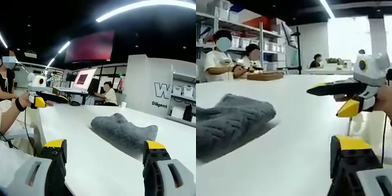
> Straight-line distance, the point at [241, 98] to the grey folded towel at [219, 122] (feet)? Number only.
0.5
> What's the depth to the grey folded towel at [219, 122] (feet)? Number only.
0.9
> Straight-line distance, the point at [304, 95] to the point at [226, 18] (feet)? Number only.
8.8
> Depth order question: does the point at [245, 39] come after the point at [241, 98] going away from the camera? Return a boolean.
true
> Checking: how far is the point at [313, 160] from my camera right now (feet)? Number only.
0.8
